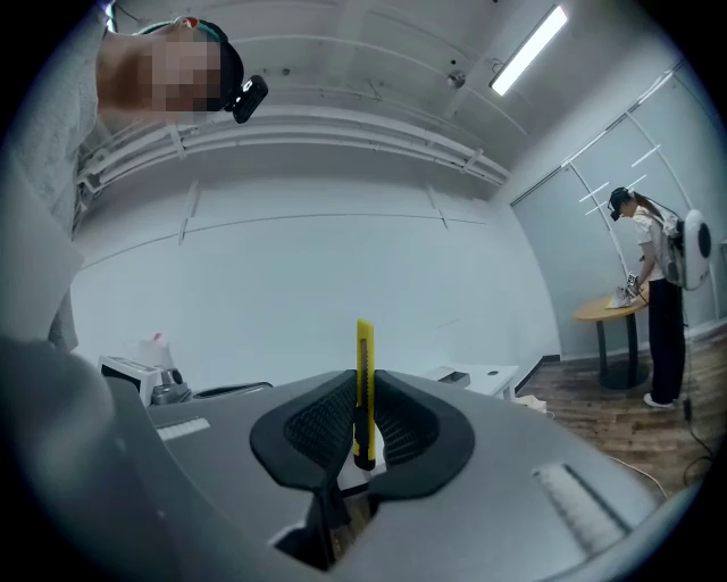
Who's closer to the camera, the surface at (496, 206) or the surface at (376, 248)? The surface at (376, 248).
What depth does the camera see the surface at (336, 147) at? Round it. Approx. 1.7m.
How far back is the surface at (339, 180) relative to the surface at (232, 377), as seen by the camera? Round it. Approx. 0.7m.
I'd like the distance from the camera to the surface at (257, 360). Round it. Approx. 0.9m.
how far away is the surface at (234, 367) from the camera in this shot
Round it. Approx. 0.8m.
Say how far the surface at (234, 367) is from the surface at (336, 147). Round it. Approx. 2.4m.
